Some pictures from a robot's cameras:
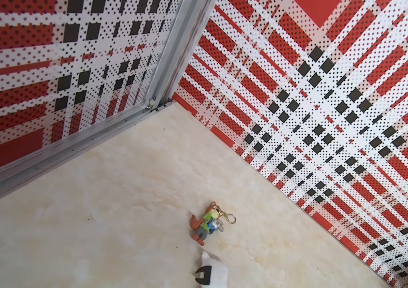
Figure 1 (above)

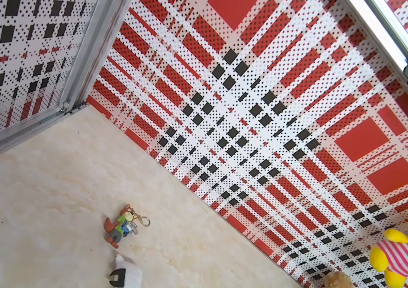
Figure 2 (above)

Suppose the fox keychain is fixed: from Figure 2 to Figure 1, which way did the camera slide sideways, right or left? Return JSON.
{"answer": "left"}
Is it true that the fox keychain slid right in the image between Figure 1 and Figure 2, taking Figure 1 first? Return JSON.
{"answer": "no"}
